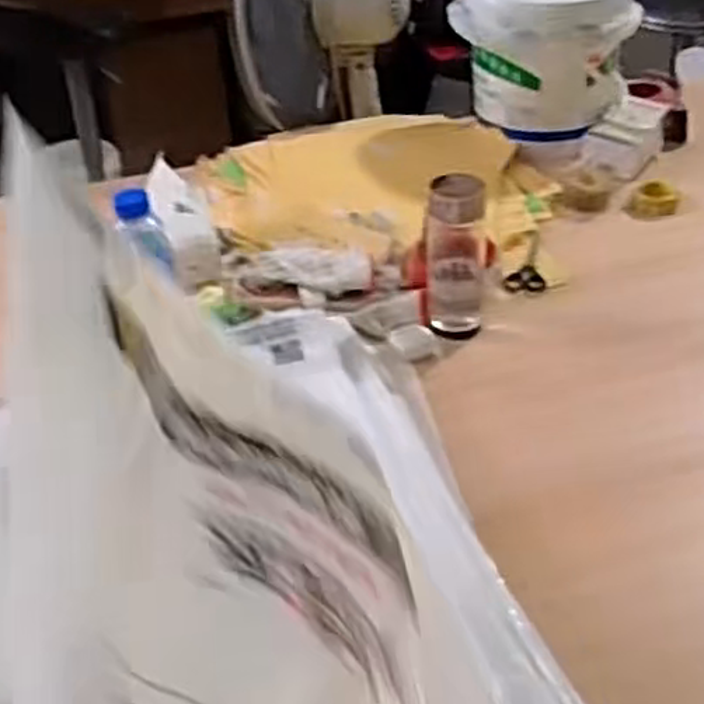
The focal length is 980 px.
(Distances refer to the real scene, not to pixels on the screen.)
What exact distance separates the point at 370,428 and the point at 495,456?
224mm

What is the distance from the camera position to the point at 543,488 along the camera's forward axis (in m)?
1.06

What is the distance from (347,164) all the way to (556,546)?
638 mm

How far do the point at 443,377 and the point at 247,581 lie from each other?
2.316ft

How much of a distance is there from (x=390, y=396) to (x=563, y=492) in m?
0.22

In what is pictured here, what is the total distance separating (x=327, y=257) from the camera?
1182 millimetres

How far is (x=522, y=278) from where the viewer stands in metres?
1.21

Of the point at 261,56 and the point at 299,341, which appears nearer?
the point at 299,341

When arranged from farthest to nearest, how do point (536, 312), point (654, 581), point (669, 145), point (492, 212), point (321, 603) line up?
point (669, 145)
point (492, 212)
point (536, 312)
point (654, 581)
point (321, 603)

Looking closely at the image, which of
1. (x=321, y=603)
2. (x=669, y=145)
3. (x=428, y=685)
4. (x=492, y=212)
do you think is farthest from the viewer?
(x=669, y=145)

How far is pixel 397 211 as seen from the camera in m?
1.32

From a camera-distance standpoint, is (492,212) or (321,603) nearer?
(321,603)

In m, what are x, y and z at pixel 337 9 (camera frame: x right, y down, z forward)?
(-0.022, -0.551, 1.513)

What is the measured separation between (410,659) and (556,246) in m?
0.80

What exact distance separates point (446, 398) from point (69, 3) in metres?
1.82

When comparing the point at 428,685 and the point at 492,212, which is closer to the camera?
the point at 428,685

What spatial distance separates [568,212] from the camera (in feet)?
4.42

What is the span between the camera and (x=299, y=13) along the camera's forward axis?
1.55 meters

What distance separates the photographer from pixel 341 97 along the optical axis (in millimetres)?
1620

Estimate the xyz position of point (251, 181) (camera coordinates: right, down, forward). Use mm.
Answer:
(-145, -253, 1412)

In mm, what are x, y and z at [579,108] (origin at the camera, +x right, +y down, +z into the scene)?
(340, -364, 1420)

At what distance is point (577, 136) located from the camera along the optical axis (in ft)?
4.66

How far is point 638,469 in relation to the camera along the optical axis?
3.353ft
